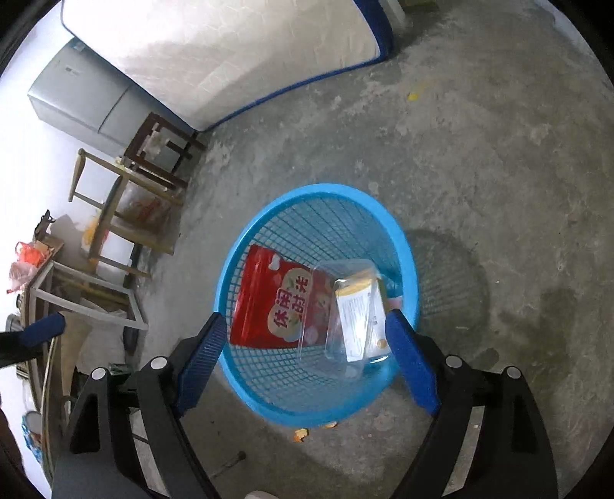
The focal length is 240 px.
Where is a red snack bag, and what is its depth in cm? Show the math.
Location: (276, 286)
Edge pixels: (262, 348), (282, 258)
Size in the image = √((282 - 262)² + (348 - 258)²) = 92 px
Physical size ≈ 12.2 cm
Depth = focal length · physical size / size in the image = 240 · 12.2 / 92 = 31.8 cm
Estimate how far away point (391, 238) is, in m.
0.166
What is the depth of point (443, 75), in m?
0.426
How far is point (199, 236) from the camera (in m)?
0.882
